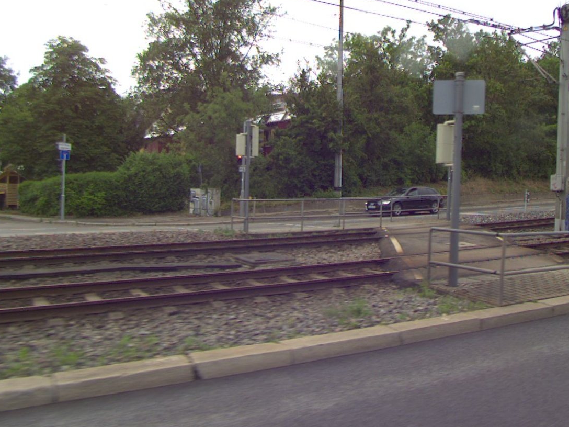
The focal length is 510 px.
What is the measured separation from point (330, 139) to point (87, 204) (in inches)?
540

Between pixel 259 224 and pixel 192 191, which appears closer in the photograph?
pixel 259 224

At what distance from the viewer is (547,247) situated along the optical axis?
1131 centimetres

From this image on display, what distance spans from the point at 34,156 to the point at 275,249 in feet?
93.5

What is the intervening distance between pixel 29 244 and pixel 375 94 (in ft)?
84.9

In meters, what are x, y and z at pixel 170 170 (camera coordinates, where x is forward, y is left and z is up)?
(30.41, 6.71, 2.44)

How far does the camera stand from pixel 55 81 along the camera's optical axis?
110ft

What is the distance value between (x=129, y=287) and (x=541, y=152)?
41792 mm

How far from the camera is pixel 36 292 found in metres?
7.15

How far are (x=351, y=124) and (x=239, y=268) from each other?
22.3 metres

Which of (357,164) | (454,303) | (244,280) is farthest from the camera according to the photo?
(357,164)

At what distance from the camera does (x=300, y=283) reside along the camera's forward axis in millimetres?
7723

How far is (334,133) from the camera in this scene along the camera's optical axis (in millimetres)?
29310

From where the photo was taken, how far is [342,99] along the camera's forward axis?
29347mm

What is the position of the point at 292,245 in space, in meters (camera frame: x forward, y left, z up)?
(11.78, -0.19, -0.70)

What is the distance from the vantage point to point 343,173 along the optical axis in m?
30.8

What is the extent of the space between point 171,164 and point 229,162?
496 cm

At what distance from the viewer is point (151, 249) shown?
10.6 metres

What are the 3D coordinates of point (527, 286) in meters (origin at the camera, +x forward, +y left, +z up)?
(7.53, -3.56, -1.03)

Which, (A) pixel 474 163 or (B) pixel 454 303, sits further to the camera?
(A) pixel 474 163

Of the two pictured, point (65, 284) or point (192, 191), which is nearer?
point (65, 284)

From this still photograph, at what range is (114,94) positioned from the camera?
35.3 meters

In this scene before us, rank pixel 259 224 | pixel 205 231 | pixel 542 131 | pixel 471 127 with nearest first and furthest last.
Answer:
pixel 205 231 < pixel 259 224 < pixel 471 127 < pixel 542 131
